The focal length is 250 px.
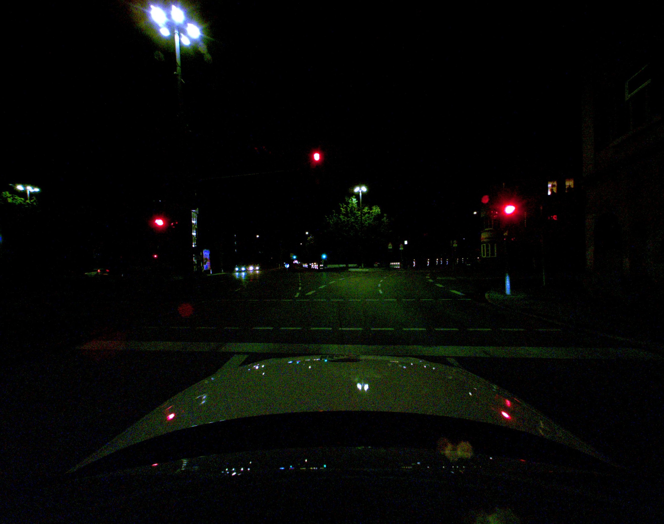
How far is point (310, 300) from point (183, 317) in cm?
426

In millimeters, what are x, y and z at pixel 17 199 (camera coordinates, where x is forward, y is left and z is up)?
(29595, 38053, 7129)

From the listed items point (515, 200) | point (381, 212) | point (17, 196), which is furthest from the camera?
point (381, 212)

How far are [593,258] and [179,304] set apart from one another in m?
14.7

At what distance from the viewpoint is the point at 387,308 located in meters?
7.99

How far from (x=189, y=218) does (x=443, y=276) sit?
2693 inches

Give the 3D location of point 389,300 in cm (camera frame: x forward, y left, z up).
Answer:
(950, -203, -151)

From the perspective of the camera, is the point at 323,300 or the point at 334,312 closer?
the point at 334,312

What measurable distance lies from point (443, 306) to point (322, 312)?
3888mm

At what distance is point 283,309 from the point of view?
26.4 ft

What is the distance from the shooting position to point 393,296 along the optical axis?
34.3 ft

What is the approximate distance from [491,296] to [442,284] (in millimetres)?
4998

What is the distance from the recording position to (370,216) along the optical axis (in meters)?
42.9

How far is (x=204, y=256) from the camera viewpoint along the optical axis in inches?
1606

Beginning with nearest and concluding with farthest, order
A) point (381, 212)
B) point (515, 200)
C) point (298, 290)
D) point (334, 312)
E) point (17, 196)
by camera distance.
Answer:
1. point (334, 312)
2. point (298, 290)
3. point (515, 200)
4. point (17, 196)
5. point (381, 212)

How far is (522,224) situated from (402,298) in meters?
5.12

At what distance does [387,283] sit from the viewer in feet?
52.6

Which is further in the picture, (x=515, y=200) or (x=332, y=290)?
(x=515, y=200)

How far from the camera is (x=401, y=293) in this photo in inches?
444

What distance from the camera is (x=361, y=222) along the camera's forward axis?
38.1 meters

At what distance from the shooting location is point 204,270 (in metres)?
40.8

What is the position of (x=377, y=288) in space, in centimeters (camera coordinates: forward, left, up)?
(1329, -217, -150)
